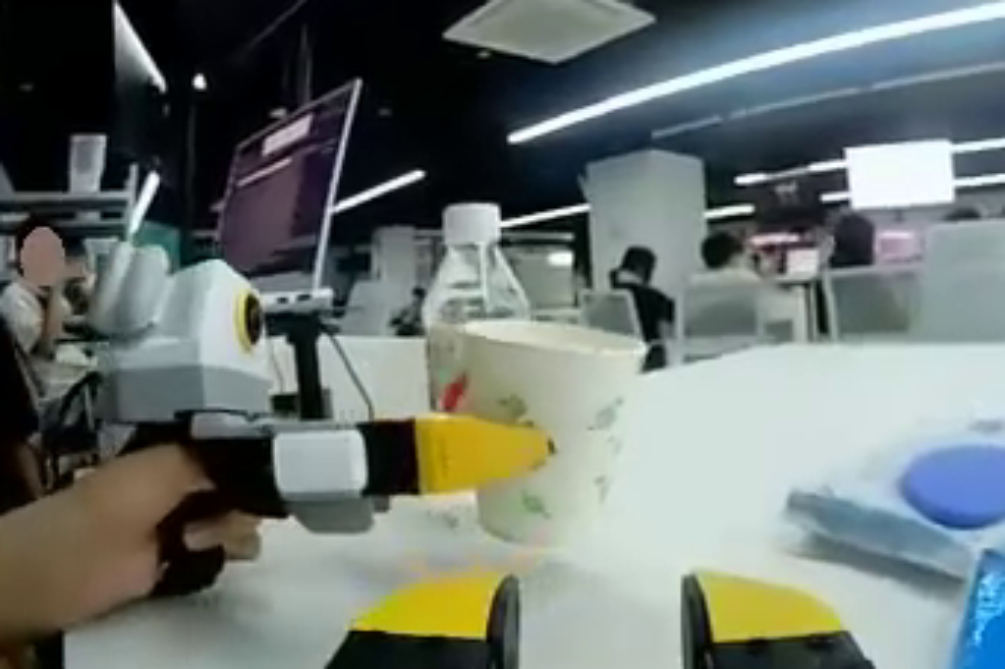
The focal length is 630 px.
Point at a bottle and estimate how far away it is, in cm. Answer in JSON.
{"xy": [470, 287], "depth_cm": 32.7}
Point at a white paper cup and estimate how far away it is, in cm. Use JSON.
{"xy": [564, 378], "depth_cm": 22.6}
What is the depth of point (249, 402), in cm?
23.2
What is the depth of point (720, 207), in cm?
536.6
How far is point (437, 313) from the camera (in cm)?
32.5
